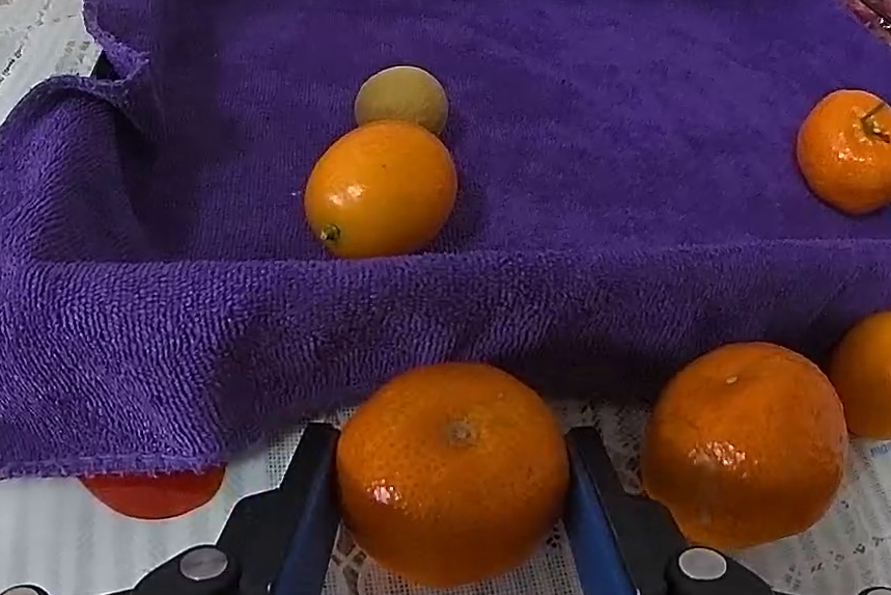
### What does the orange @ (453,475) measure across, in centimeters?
3.9cm

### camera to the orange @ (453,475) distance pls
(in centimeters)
9.5cm

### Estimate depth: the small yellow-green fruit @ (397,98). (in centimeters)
16.9cm

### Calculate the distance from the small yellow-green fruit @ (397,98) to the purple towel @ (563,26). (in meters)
0.119m

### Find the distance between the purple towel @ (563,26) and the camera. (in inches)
9.9in

